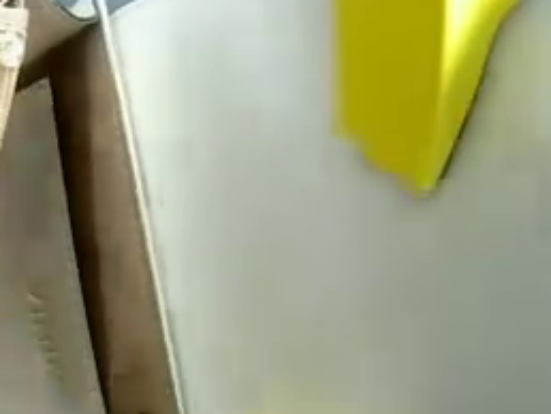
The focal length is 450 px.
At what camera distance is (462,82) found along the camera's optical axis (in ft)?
0.212

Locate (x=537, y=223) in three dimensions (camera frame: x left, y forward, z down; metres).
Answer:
(-0.043, 0.064, 0.001)

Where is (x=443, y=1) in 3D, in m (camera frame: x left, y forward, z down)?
(-0.025, 0.057, -0.029)

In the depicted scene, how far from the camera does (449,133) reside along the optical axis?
0.228 ft

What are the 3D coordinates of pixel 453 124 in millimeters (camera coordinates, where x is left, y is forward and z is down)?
(-29, 69, -14)

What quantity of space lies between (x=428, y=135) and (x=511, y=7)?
0.027 meters

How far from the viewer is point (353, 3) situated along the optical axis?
6.8 cm

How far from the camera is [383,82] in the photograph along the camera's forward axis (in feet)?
0.235

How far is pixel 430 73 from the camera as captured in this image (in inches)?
2.51

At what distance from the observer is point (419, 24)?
0.061m

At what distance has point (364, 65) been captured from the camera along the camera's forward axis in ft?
0.240

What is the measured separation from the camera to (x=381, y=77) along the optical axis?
72 millimetres

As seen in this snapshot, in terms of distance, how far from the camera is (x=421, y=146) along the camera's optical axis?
0.072m

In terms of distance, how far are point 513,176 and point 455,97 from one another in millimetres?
16
